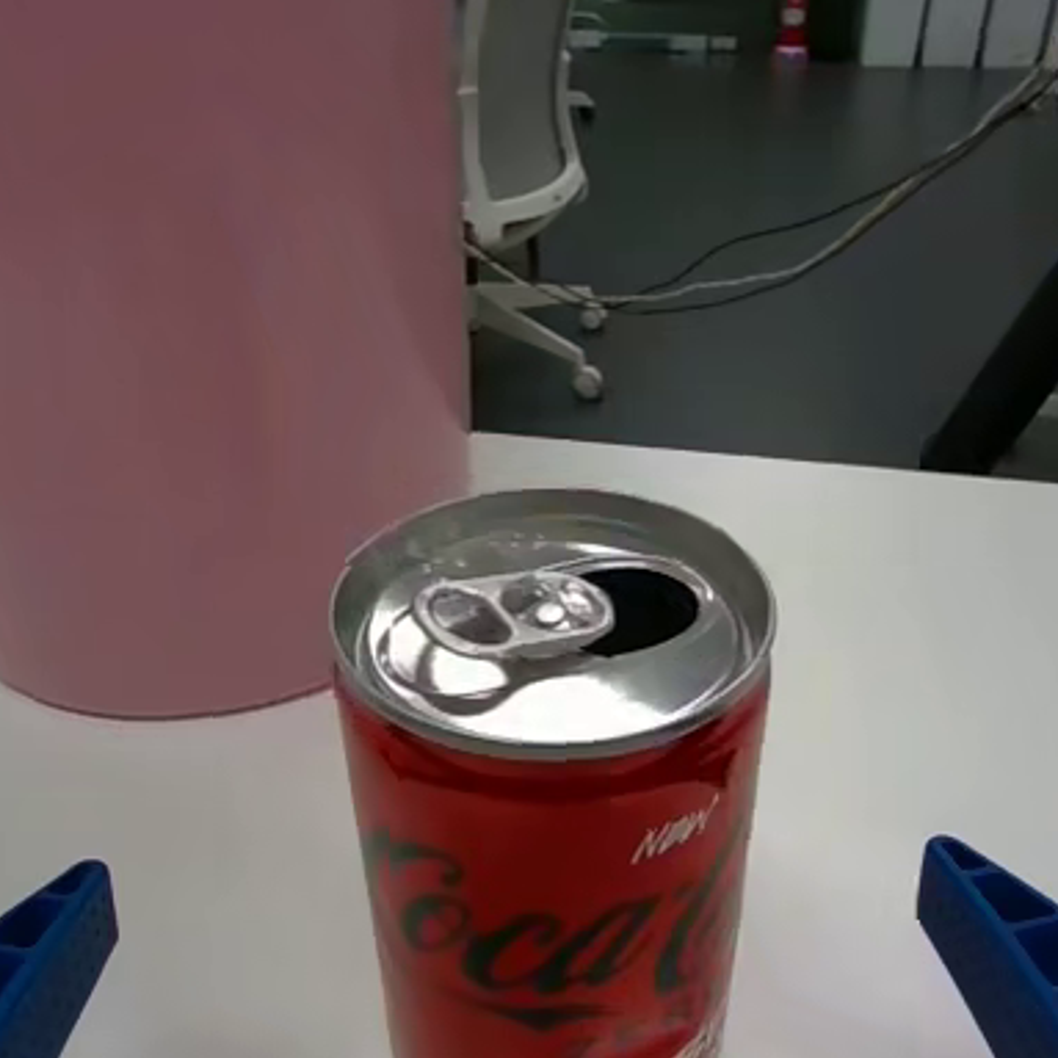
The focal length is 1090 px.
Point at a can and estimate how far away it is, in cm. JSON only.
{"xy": [559, 871], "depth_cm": 11.6}
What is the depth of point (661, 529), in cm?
14.2
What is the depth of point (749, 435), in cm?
226.9
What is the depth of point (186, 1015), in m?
0.198
